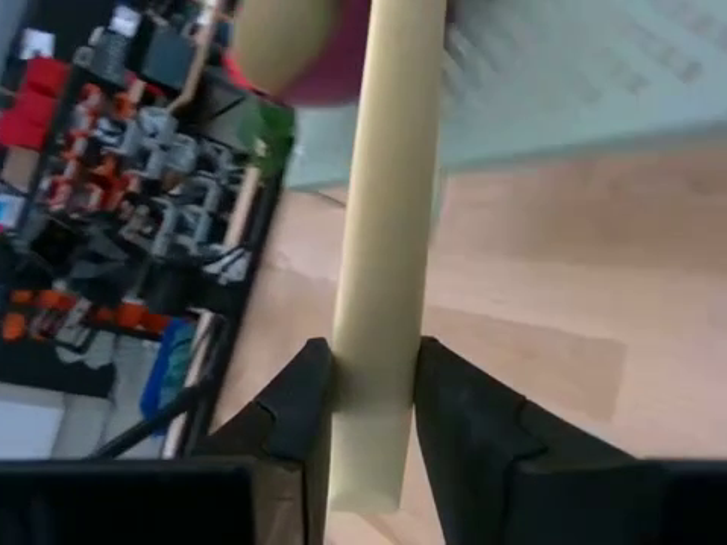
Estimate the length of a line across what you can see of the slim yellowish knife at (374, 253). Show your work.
Real size ~ 1.7 cm
Opposite edges: (343, 250), (427, 259)
Size in the image = sqrt((427 - 343)**2 + (259 - 250)**2) = 84 px
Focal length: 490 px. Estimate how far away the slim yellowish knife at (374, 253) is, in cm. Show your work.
Depth = focal length * real size / size in the image = 490 * 1.7 / 84 = 9.9 cm
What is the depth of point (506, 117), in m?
0.215
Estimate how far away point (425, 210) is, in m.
0.099
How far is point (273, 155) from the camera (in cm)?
70.0
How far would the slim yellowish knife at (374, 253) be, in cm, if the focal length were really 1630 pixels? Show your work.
Depth = focal length * real size / size in the image = 1630 * 1.7 / 84 = 33.0 cm
